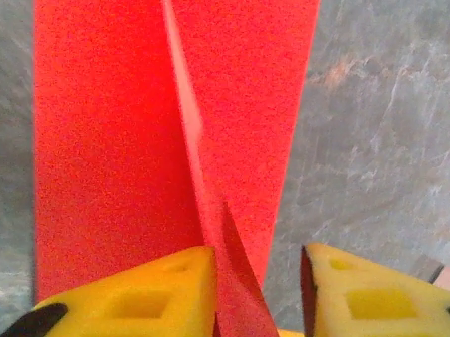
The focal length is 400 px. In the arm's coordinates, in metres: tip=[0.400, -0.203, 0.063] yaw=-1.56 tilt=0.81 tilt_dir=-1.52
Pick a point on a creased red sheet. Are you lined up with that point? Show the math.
Creased red sheet: pixel (162, 140)
Where the gripper would land, going straight down: (158, 194)
Gap right in the picture ≈ 0.005 m
Gap up in the picture ≈ 0.017 m
Picture right, in the arm's axes = (cos(yaw), sin(yaw)) = (cos(-1.56), sin(-1.56)) = (0.011, -1.000)
Picture up, in the arm's axes = (-sin(yaw), cos(yaw)) = (1.000, 0.011)
Move = gap right × picture right + gap up × picture up = 0.005 × (0.011, -1.000) + 0.017 × (1.000, 0.011) = (0.017, -0.005) m
Goal = tip + move = (0.400, -0.203) + (0.017, -0.005) = (0.417, -0.208) m
Length of the move = √(0.017² + (-0.005)²) = 0.018 m
Lined up (within 0.02 m)? 0.018 < 0.02, so yes
